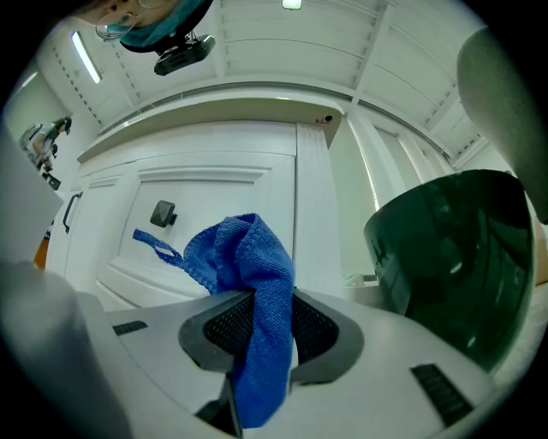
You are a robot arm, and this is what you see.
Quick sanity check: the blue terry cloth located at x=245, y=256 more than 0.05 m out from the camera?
yes

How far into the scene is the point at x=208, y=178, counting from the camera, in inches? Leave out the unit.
6.1

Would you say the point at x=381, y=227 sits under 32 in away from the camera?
yes

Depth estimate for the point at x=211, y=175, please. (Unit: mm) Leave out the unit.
155

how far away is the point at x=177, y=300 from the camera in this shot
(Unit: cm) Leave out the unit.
10.4

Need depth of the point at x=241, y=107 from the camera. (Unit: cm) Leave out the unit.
18.2

